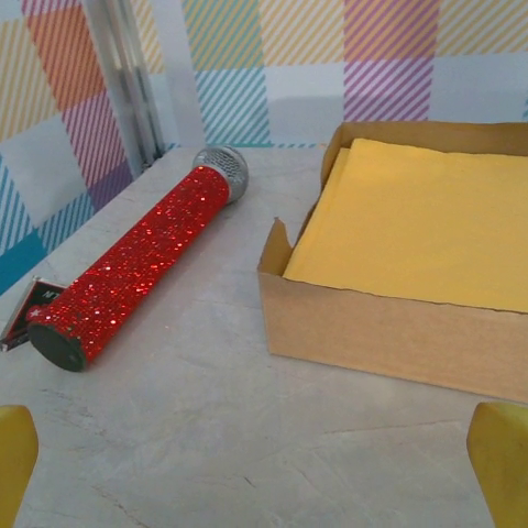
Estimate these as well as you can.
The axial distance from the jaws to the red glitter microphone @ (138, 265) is 0.18 m.
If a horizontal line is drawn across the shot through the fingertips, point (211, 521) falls below it.
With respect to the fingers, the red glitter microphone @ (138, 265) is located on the left.
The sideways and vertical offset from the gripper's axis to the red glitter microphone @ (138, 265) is 0.07 m left and 0.05 m down.
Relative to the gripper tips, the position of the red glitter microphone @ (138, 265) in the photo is higher.
